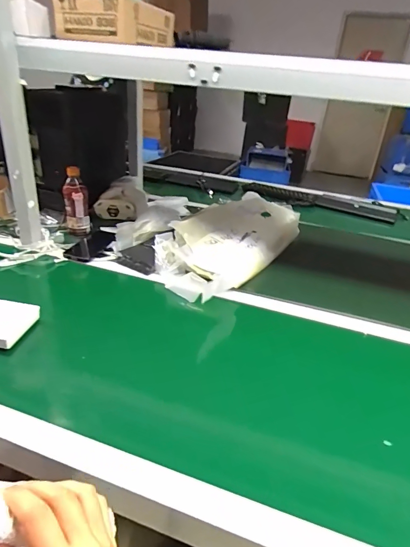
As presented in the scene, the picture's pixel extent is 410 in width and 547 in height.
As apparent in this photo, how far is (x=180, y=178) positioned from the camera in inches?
69.54

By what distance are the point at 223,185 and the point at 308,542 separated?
5.063ft

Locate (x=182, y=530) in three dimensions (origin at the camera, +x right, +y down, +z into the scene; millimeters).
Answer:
(-26, 295, 420)

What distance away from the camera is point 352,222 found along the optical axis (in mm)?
1505

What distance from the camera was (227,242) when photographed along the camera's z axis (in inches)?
36.06

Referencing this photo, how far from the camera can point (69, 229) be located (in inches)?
42.81

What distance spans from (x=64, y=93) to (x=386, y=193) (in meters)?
1.939

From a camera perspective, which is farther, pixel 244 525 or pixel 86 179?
pixel 86 179

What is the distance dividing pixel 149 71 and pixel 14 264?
55.4 centimetres

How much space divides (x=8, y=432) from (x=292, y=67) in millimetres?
706

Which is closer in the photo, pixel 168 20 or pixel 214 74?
pixel 214 74

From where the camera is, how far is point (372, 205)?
1.539 m

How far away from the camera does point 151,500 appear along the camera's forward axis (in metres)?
0.412

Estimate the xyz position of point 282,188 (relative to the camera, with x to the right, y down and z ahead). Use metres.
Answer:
(0.362, -0.395, 1.714)

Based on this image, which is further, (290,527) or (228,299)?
(228,299)

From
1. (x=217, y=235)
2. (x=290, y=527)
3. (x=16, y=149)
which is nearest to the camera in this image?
(x=290, y=527)

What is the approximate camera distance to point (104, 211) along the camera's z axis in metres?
1.227

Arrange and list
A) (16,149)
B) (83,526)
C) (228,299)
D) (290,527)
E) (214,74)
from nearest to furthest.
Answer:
(83,526)
(290,527)
(214,74)
(228,299)
(16,149)

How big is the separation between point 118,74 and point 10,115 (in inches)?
17.08

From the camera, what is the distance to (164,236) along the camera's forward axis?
94.9cm

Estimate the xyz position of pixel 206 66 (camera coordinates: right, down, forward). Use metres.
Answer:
(0.003, -0.366, 0.651)

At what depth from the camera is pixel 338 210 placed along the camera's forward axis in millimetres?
1554

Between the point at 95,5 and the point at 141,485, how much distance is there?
113.6 cm
